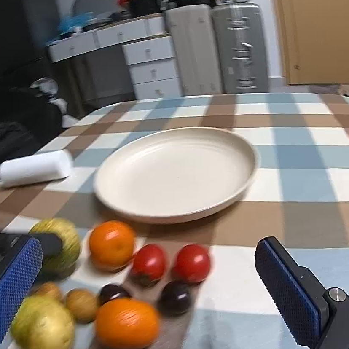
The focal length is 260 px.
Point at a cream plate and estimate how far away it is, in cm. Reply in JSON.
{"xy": [220, 145], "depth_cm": 38.4}
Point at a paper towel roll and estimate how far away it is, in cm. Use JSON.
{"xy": [35, 168], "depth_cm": 39.8}
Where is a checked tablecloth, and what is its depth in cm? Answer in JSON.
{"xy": [325, 213], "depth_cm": 23.3}
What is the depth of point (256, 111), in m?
0.504
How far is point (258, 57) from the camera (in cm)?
172.7
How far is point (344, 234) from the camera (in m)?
0.202
